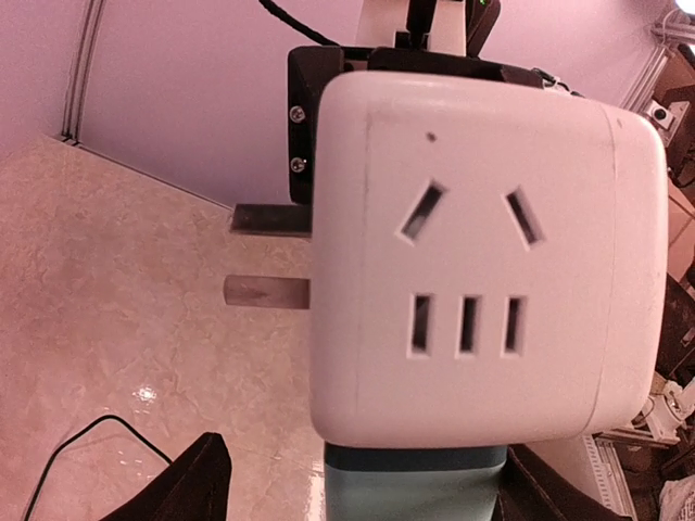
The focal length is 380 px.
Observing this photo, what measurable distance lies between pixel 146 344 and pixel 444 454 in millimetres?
426

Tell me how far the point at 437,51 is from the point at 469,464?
0.152 m

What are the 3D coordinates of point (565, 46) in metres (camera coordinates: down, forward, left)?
(-0.385, 0.536, -0.387)

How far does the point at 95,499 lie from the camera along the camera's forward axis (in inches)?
9.72

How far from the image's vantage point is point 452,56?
5.19 inches

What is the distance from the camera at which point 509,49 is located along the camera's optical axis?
556 millimetres

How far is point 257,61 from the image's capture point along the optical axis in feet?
1.967

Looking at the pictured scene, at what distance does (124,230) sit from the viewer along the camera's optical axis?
0.519 metres

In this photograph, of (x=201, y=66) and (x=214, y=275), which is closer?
(x=214, y=275)

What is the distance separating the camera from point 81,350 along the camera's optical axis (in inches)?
13.82

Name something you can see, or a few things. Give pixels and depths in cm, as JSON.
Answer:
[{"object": "plug", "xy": [489, 261], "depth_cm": 4.6}]

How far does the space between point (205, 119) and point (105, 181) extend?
22.1 centimetres

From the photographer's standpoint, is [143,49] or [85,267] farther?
[143,49]

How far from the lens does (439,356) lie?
0.153 ft

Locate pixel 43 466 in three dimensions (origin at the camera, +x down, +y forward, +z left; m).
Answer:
(0.190, 0.240, 0.282)

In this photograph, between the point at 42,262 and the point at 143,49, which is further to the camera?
the point at 143,49

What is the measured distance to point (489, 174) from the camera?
0.149ft

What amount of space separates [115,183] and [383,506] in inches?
27.25
